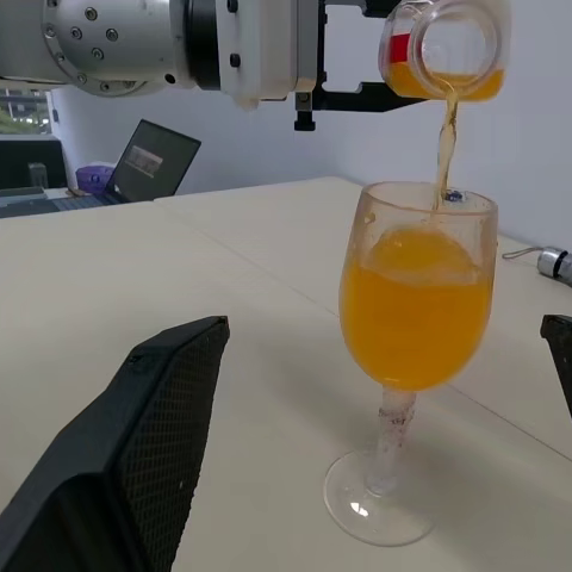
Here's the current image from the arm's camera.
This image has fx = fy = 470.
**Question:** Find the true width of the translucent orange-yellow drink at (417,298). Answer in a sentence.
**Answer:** Measured across, the translucent orange-yellow drink at (417,298) comes to 2.8 inches.

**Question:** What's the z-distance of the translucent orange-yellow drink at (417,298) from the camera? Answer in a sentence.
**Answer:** Seen from the camera, the translucent orange-yellow drink at (417,298) lies at a depth of 7.5 inches.

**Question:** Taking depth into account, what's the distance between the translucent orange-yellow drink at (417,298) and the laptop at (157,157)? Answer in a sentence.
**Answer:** The 3D distance between the translucent orange-yellow drink at (417,298) and the laptop at (157,157) comes to 43.3 inches.

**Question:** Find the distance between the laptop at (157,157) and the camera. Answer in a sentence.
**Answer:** The distance from the camera to the laptop at (157,157) is 44.6 inches.

